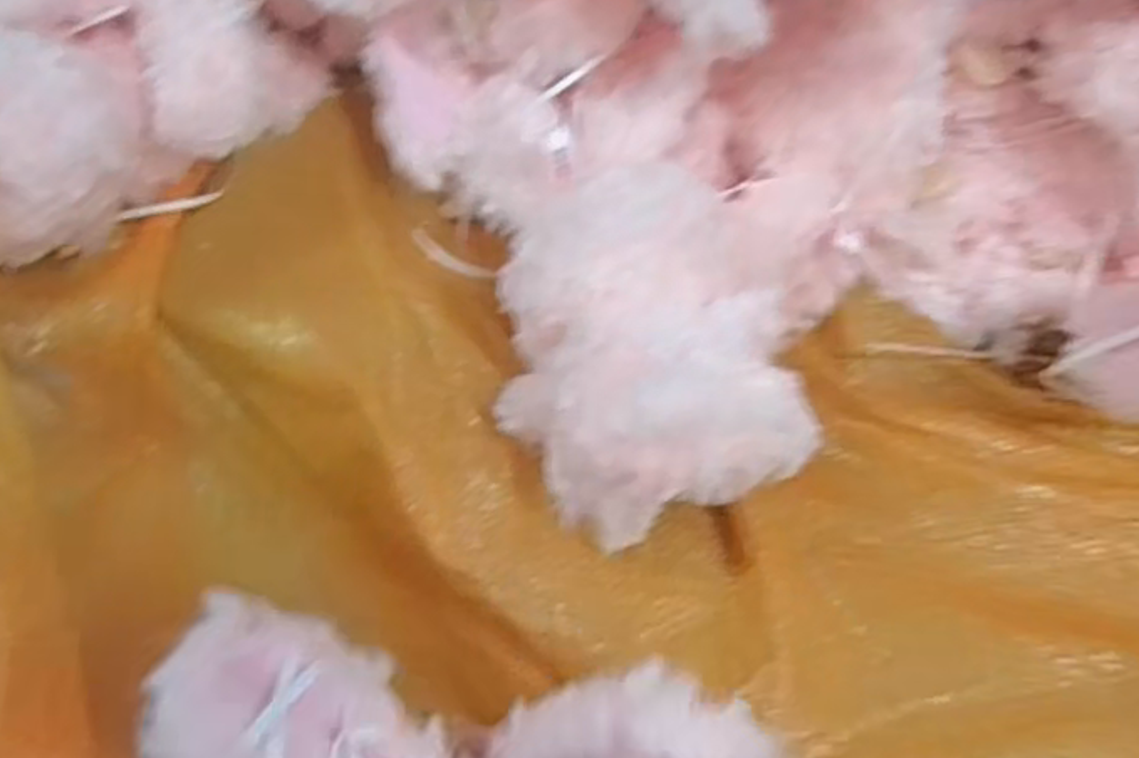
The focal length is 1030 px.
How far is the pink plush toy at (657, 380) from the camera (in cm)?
39.8
